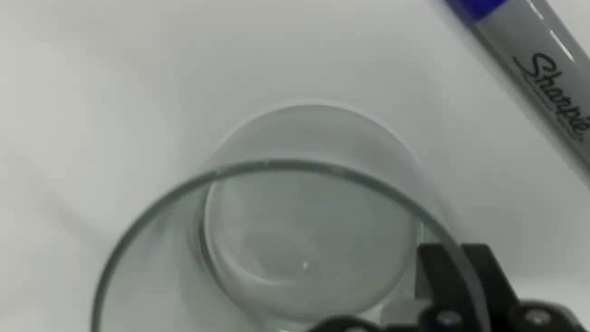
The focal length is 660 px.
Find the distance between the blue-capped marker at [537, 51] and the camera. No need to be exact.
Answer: 19 cm
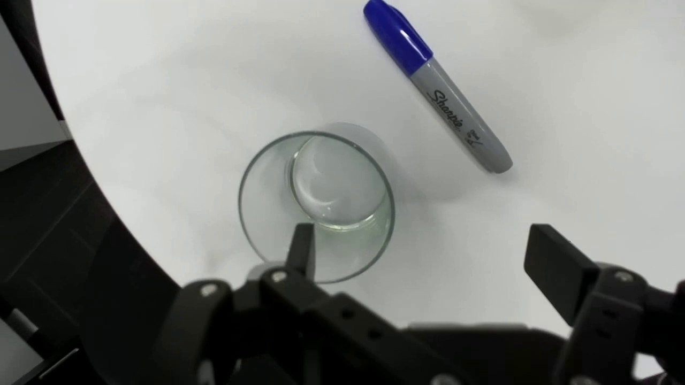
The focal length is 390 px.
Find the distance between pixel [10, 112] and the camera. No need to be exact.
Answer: 90 cm
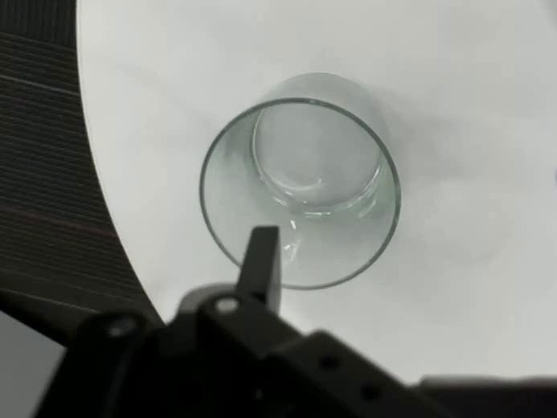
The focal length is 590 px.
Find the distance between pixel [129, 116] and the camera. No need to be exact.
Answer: 32 cm
